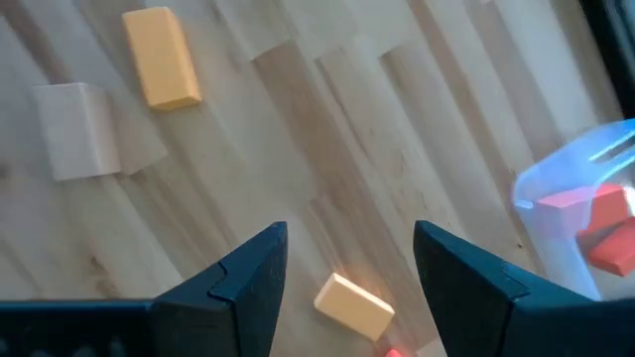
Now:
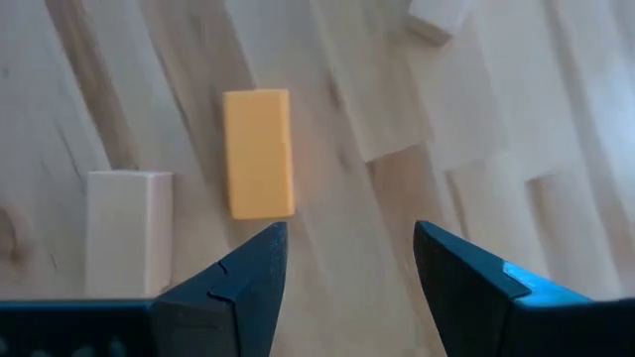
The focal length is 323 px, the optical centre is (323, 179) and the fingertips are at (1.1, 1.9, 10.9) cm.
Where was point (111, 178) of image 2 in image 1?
[51, 87]
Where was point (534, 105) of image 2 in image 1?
out of view
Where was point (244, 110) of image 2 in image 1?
[140, 25]
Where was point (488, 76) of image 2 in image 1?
out of view
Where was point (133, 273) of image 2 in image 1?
[86, 160]
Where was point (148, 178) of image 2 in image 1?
[80, 86]
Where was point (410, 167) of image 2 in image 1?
[285, 58]
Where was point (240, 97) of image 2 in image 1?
[135, 15]
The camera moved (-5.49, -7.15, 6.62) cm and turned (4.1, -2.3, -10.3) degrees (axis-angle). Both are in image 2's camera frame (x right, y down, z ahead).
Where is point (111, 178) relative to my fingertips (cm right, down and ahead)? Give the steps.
Same point in image 1: (51, 87)
Lens distortion: small
Without the rotation = (51, 87) rotated by (-4.1, 2.3, 10.3) degrees = (95, 71)
Parallax in y = 71 - 178 = -107 px
Pixels from centre = 71 - 179 = -108 px
Depth = (focal length * move down - pixels from centre * move ahead) / parallax = (323 * (-7.15) - (-108) * 6.62) / (-107) = (-2309.45 - (-714.96)) / (-107) = -1594.49 / (-107) = 14.9 cm
Right of the camera: about -9.9 cm
Down from the camera: about -0.1 cm
Offset = (right, down, depth) - fingertips = (-9.9, -0.1, 14.9) - (1.1, 1.9, 10.9) = (-11.0, -2.0, 4.0) cm
Is that point where the fingertips would close? no
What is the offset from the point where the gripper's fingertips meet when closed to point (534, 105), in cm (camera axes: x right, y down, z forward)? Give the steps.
Same point in image 1: out of view, so can't triangulate
Estimated depth: about 19.8 cm
Right of the camera = (x - centre x) * depth / focal length = (534 - 323) * 19.8 / 323 = 12.9 cm
Down from the camera = (y - centre y) * depth / focal length = (105 - 179) * 19.8 / 323 = -4.5 cm
Offset = (right, down, depth) - fingertips = (12.9, -4.5, 19.8) - (1.1, 1.9, 10.9) = (11.8, -6.4, 8.9) cm
Is that point where the fingertips would close? no
